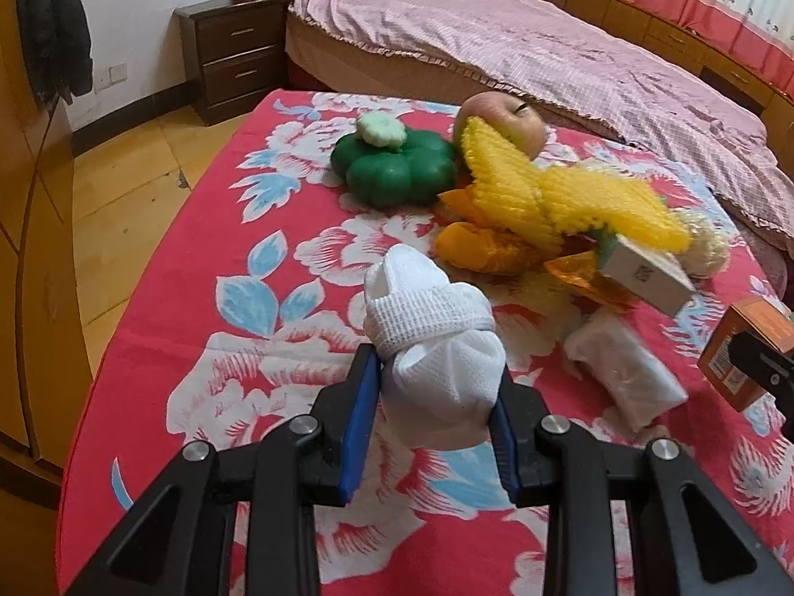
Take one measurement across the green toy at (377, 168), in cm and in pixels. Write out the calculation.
Physical size ≈ 8.8 cm
Endpoints: (333, 170), (455, 165)
Size in pixels = √((455 - 333)² + (170 - 165)²) = 122 px
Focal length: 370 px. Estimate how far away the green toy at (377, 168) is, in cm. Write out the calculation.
Distance = focal length × physical size / size in pixels = 370 × 8.8 / 122 = 26.7 cm
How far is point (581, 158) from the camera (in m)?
0.36
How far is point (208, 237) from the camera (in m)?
0.21
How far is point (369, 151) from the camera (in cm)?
24.7
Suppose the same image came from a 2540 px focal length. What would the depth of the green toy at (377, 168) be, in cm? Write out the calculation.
Distance = focal length × physical size / size in pixels = 2540 × 8.8 / 122 = 183.2 cm
